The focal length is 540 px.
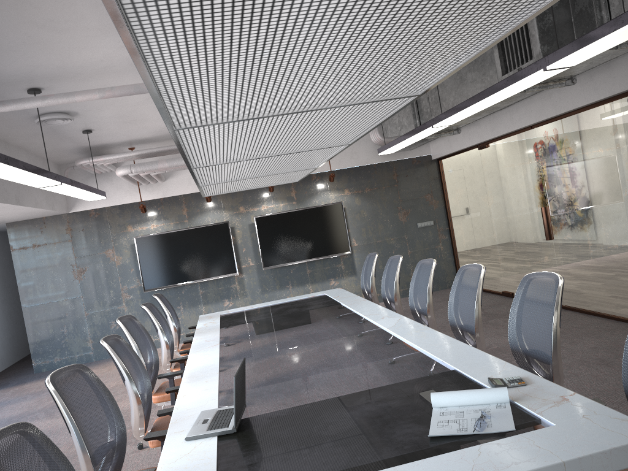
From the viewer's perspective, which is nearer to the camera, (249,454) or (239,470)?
(239,470)

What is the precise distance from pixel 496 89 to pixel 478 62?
1.97 metres

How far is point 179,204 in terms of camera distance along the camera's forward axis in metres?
9.43

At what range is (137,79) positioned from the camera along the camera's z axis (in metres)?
5.25

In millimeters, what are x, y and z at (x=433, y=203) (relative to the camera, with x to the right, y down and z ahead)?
(2248, -592, 10199)

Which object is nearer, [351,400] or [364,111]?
[351,400]

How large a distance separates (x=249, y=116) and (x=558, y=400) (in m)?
1.99

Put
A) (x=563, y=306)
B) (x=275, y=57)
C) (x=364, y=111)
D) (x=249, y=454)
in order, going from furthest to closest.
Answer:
1. (x=563, y=306)
2. (x=364, y=111)
3. (x=249, y=454)
4. (x=275, y=57)

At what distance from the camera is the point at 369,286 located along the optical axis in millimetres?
6865

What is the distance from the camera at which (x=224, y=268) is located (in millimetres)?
9425

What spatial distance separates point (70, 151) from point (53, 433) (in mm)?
4254

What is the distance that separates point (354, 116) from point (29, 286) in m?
7.69

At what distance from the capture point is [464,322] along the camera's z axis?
418 cm

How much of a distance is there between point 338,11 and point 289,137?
2.19 meters

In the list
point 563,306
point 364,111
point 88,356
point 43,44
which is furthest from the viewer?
point 88,356

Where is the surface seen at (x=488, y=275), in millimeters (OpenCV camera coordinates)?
(2912, 670, 9076)

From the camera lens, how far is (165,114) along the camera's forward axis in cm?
238

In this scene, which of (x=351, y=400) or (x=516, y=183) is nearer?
(x=351, y=400)

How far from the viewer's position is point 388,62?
2.24m

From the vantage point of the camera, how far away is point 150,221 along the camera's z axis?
368 inches

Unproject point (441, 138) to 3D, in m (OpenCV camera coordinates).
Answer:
(2.26, -1.71, 9.62)

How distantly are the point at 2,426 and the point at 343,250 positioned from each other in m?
5.75

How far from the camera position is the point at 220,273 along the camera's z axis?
9.42 m
